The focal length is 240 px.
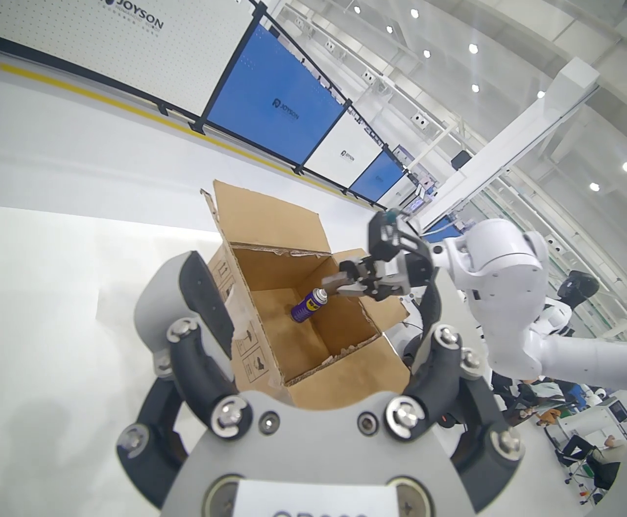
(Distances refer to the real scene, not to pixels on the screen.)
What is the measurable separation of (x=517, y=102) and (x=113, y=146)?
8874mm

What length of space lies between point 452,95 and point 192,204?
8.367m

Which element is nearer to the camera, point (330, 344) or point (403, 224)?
point (403, 224)

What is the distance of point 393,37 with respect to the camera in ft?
21.019

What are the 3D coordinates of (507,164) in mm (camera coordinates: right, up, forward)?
(4738, 2380, 5666)

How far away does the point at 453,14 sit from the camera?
5.667m

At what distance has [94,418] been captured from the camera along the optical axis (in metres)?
0.258

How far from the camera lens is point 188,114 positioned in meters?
2.046

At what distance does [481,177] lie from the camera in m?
5.893

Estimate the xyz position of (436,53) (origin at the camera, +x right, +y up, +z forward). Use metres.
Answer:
(3.390, 5.992, 6.411)

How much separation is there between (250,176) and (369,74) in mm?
5807

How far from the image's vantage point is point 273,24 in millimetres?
1812

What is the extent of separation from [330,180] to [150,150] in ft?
9.065

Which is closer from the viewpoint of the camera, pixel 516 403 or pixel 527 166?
pixel 516 403

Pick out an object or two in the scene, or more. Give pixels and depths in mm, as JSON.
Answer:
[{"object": "blue spray can", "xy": [308, 306], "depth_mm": 548}, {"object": "box", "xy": [274, 221], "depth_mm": 480}]

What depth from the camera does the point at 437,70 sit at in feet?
21.818

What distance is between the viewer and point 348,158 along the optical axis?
3.651 m

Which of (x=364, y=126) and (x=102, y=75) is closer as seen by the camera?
(x=102, y=75)
